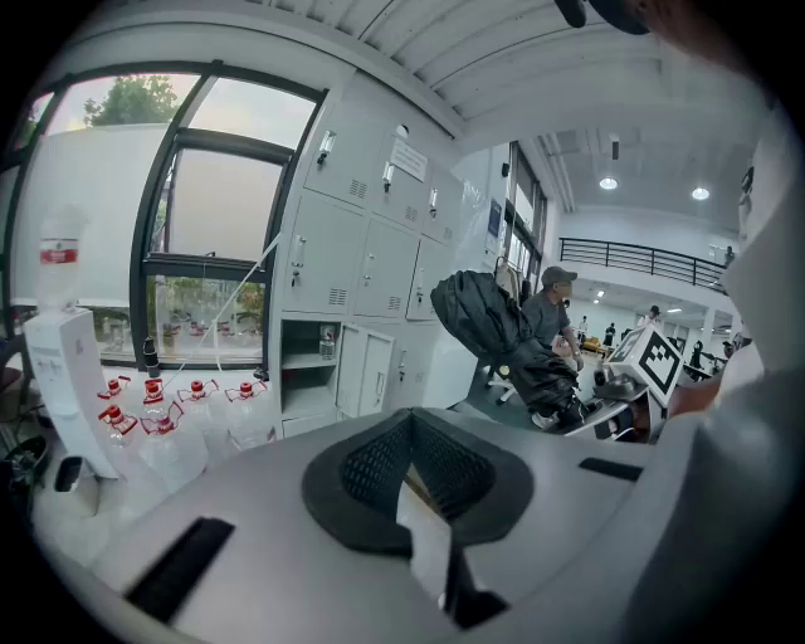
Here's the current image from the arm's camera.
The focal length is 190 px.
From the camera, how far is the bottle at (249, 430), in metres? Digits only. 0.763
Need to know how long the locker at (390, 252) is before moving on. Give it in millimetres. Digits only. 428
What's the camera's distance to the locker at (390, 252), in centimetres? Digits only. 87.9
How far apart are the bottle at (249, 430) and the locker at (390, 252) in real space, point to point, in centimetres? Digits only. 120.6
